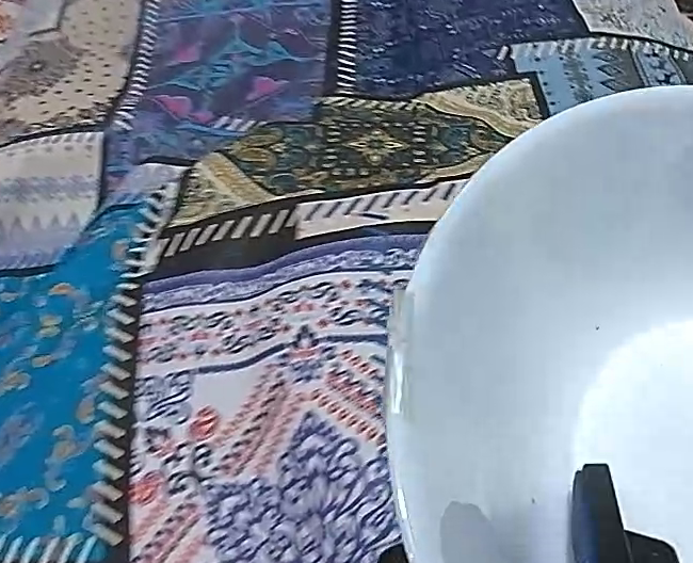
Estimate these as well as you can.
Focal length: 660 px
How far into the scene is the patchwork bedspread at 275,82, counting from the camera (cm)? About 50.2 centimetres
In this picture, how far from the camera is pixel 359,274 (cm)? About 29.7 centimetres
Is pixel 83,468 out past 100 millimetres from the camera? Yep
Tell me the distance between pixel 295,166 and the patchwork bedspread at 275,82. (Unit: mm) About 144 millimetres
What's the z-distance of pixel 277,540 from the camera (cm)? About 23.8 centimetres
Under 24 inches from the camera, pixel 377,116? Yep
